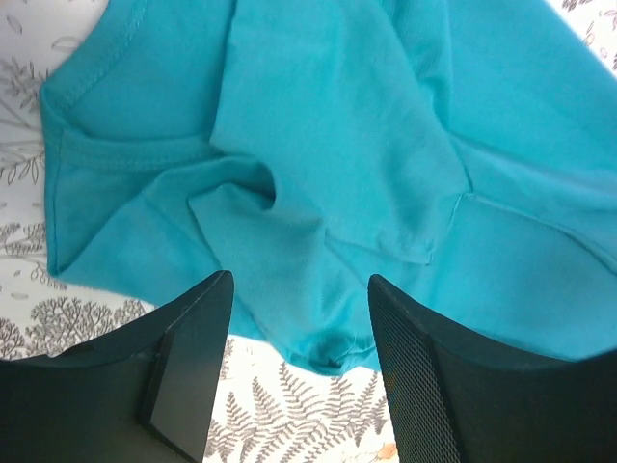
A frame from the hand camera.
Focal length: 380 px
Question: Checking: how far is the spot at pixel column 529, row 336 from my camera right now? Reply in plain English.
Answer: The distance between the lens and the spot at pixel column 529, row 336 is 31 centimeters.

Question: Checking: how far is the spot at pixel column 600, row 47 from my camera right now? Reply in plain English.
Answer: The distance between the lens and the spot at pixel column 600, row 47 is 24 centimeters.

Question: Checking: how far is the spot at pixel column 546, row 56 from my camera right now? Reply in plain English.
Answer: The distance between the lens and the spot at pixel column 546, row 56 is 21 centimeters.

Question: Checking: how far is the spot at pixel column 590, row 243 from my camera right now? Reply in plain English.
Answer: The distance between the lens and the spot at pixel column 590, row 243 is 28 centimeters.

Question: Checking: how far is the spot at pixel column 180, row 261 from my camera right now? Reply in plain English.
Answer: The distance between the lens and the spot at pixel column 180, row 261 is 19 centimeters.

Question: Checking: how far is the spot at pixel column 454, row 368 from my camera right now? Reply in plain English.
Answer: The distance between the lens and the spot at pixel column 454, row 368 is 6 centimeters.

